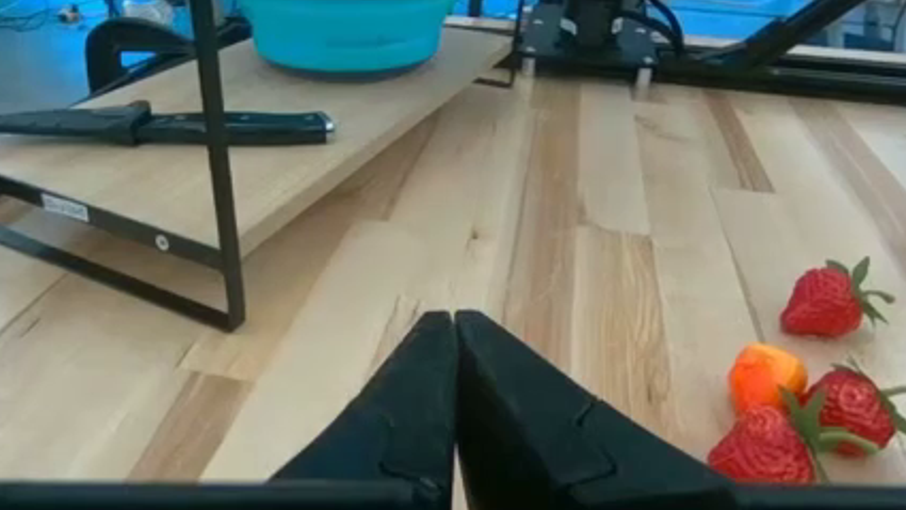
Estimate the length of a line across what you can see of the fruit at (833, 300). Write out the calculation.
True size ≈ 3.4 cm
Edges: (823, 267), (845, 334)
Apparent size = √((845 − 823)² + (334 − 267)²) = 71 px
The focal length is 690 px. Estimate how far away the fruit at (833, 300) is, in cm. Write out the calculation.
Distance from the camera = focal length × true size ÷ apparent size = 690 × 3.4 ÷ 71 = 33.0 cm
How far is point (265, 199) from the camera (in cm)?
34.7
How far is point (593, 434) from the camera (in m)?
0.066
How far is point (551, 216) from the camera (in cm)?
43.2
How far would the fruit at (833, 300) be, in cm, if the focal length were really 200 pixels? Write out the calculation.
Distance from the camera = focal length × true size ÷ apparent size = 200 × 3.4 ÷ 71 = 9.6 cm
